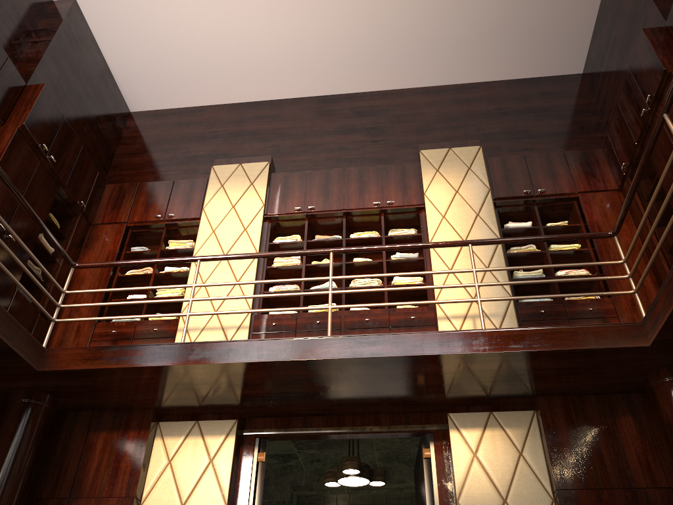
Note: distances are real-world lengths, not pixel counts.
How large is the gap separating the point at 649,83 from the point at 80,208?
16.4 ft

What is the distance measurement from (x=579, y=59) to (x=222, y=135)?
417 centimetres

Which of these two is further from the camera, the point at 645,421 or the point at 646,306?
the point at 646,306

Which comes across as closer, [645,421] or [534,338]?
[534,338]

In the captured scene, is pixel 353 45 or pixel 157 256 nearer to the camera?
pixel 157 256

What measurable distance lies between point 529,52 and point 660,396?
4.31 meters

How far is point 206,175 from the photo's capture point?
640 centimetres

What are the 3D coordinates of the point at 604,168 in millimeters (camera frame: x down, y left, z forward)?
(-769, -2458, 5350)

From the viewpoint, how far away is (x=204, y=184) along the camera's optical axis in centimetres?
584

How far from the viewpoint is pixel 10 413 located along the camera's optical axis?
391 cm

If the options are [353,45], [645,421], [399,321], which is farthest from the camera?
[353,45]

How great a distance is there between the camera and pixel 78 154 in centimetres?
550

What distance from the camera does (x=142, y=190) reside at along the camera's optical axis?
5894 mm

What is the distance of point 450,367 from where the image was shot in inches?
144

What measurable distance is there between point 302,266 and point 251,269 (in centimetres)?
45

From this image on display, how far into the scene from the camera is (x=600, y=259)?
15.6 ft

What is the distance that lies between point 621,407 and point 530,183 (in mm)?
2236

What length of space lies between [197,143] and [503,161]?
3443mm

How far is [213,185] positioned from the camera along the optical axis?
5.74 metres

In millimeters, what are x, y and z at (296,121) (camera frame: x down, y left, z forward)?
(-1520, 463, 6790)

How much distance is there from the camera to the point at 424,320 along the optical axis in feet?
15.1

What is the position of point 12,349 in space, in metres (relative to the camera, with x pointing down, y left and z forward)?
(0.59, 1.97, 3.55)

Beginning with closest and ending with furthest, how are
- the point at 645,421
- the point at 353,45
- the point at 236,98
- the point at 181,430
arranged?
the point at 645,421 < the point at 181,430 < the point at 353,45 < the point at 236,98
